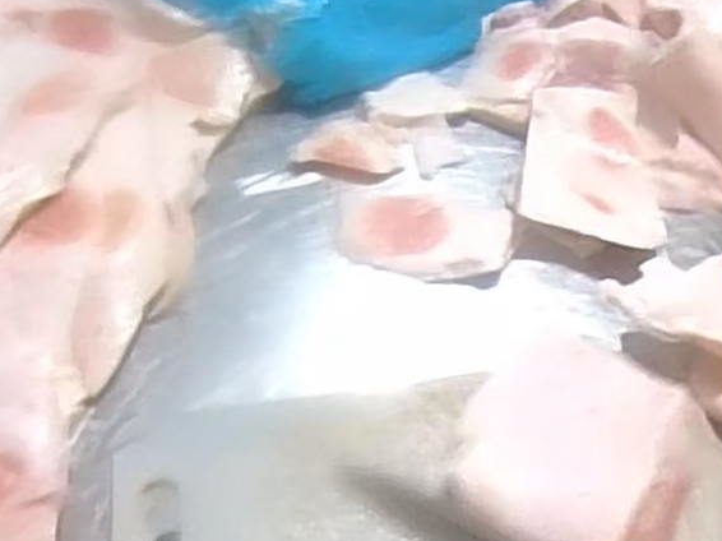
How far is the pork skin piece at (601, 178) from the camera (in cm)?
73.2
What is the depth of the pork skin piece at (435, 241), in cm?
69.4
